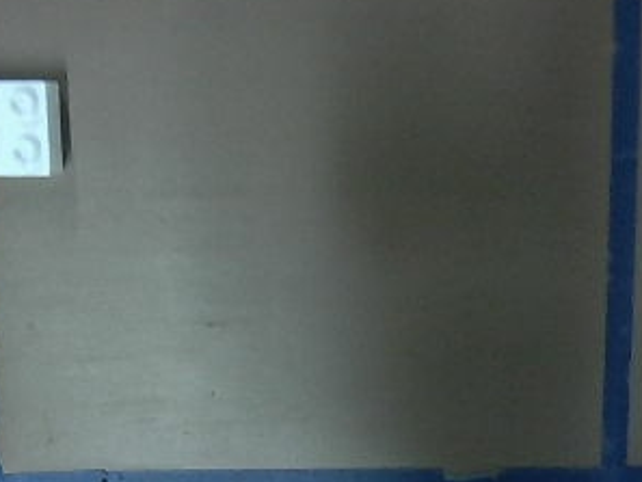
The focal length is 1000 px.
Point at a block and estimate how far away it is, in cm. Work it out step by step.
Pixel: (5, 117)
Edges: (8, 81), (8, 176)
Span in pixels = 176 − 81 = 95 px
Real span ≈ 3.4 cm
Distance from the camera = focal length × real span ÷ span in pixels = 1000 × 3.4 ÷ 95 = 35.8 cm
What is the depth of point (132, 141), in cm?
37.4
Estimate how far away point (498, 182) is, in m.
0.372
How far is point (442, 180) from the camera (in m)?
0.372
